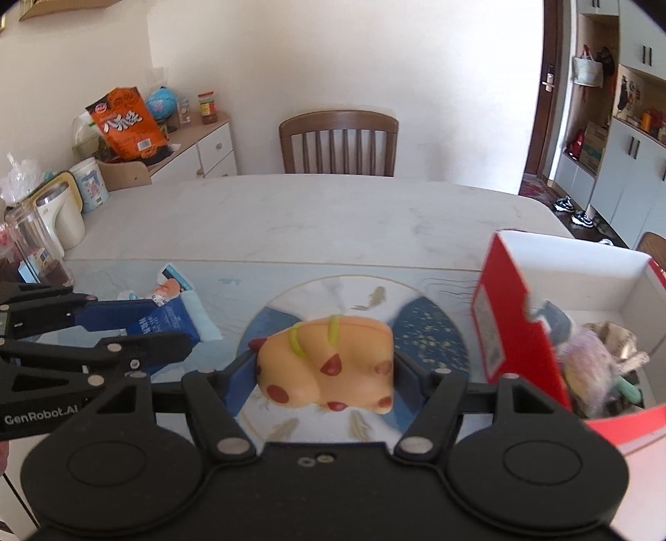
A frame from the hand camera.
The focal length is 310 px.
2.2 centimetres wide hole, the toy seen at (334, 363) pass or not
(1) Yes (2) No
2

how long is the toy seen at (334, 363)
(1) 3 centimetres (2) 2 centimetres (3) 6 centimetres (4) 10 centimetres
3

